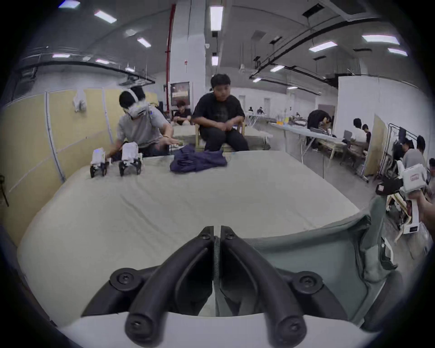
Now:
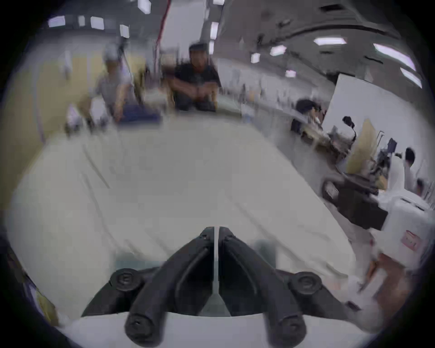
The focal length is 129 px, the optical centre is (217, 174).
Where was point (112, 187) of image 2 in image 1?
[159, 222]
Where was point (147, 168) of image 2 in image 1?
[194, 193]
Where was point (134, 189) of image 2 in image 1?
[191, 222]
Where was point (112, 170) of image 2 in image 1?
[149, 197]
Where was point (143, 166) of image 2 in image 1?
[188, 190]
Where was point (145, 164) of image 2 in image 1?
[190, 188]
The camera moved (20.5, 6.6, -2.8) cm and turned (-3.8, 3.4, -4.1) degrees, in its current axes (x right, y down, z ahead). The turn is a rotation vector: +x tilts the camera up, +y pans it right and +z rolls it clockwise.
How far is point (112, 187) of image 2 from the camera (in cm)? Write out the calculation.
In image 1: (159, 222)
Lens distortion: too large to triangulate
Depth by eye ≈ 42.0 cm
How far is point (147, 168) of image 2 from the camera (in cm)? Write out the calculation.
In image 1: (194, 193)
Lens distortion: too large to triangulate
Depth by eye ≈ 56.2 cm
